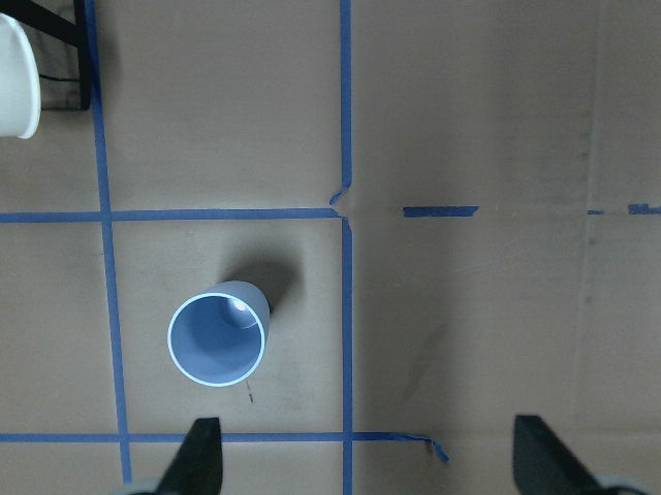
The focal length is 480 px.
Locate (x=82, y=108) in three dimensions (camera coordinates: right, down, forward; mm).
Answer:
(-242, -132, 456)

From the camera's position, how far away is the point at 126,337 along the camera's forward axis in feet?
1.626

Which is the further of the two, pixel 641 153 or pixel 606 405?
pixel 606 405

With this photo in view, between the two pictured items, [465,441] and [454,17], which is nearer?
[454,17]

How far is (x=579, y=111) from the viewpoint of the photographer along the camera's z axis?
0.457 metres

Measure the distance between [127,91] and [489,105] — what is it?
1.137 ft

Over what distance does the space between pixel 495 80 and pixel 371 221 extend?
0.177 m

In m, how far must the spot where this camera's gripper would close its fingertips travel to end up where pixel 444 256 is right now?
0.337

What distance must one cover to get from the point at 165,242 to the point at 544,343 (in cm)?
40.0

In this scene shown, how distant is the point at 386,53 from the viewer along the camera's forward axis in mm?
451

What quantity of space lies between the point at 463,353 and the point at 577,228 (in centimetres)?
16.9

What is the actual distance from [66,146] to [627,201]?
0.552 meters

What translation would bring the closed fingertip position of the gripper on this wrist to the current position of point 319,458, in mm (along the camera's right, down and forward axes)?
(-28, 169, 353)

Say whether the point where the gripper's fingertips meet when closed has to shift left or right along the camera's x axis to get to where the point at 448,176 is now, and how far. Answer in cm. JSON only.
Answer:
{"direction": "right", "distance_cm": 9.9}

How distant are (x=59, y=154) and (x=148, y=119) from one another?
0.095 metres

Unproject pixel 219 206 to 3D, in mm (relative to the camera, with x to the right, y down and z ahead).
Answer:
(-115, -40, 474)

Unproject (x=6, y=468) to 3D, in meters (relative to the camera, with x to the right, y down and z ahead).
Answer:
(-0.359, 0.243, 0.518)

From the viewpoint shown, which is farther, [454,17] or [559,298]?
[559,298]

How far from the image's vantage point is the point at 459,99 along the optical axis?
456 millimetres

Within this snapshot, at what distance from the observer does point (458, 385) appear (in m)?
0.499

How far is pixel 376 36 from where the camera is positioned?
1.470ft

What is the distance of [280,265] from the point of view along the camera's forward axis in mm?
483

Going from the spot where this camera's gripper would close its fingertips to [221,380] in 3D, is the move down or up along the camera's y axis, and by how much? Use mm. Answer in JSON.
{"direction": "down", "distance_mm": 53}

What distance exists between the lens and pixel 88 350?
498mm

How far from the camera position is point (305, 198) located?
47.2 centimetres
